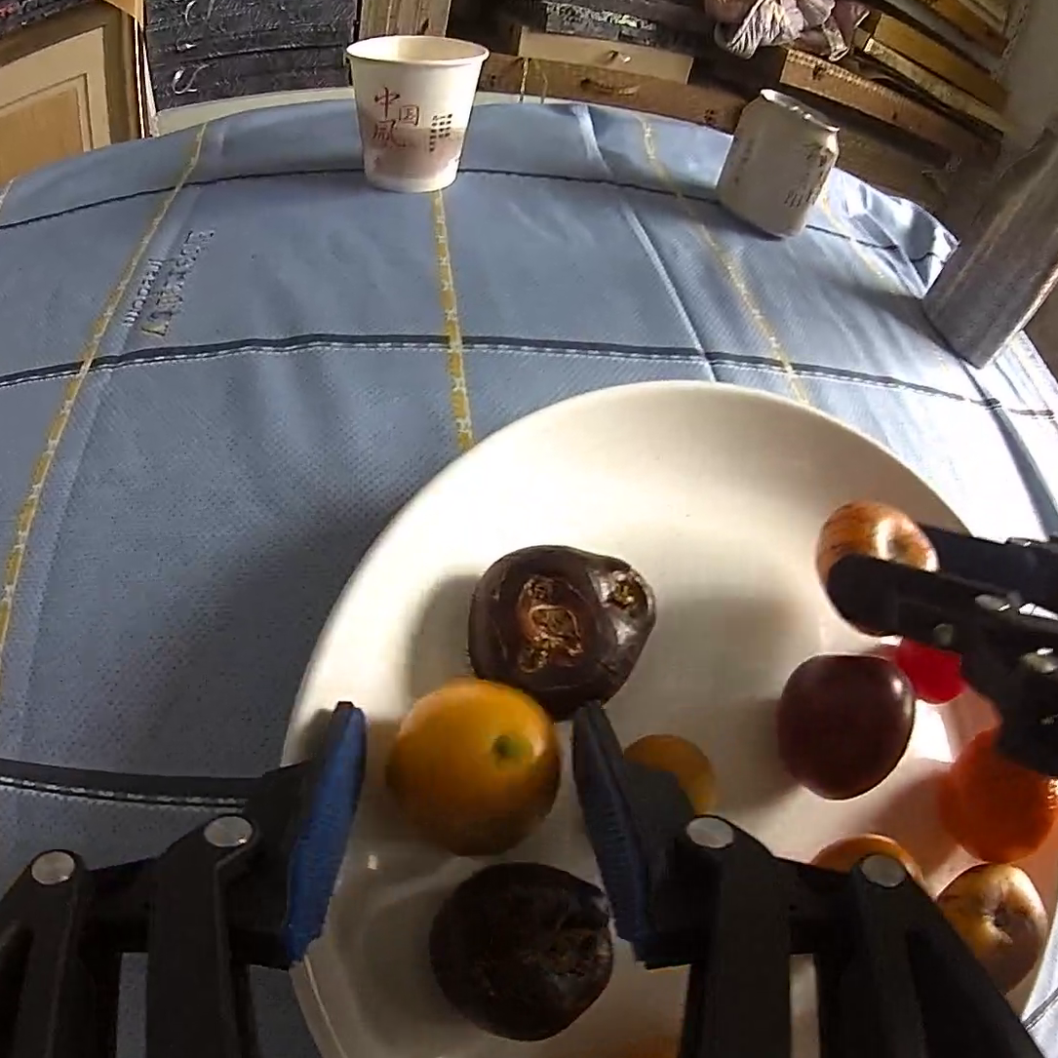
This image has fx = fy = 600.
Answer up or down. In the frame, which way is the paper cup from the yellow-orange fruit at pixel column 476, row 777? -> up
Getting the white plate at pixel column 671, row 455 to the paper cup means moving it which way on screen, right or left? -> left
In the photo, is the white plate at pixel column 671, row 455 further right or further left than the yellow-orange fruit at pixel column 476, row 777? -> right
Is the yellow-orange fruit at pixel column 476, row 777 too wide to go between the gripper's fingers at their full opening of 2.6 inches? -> no
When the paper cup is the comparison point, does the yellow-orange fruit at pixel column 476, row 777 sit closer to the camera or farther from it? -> closer
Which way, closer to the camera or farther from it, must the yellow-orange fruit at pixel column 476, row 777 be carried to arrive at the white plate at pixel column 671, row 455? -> farther
